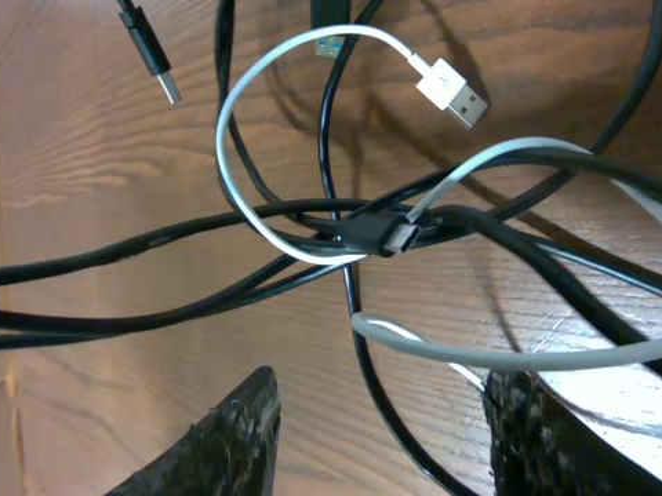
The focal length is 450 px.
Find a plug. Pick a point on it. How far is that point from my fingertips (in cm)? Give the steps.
Where the fingertips would meet: pixel (371, 410), depth ≈ 9.5 cm
Plug: pixel (442, 84), depth ≈ 16.7 cm
Forward = object depth - fingertip depth = 16.7 - 9.5 = 7.2 cm
Right of the fingertips ≈ 2.6 cm
Down from the fingertips ≈ -9.5 cm
Total distance = sqrt(forward^2 + right^2 + down^2) = sqrt(7.2^2 + 2.6^2 + (-9.5)^2) = 12.2 cm
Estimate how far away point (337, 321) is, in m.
0.228
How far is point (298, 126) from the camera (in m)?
0.237
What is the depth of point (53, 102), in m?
0.473
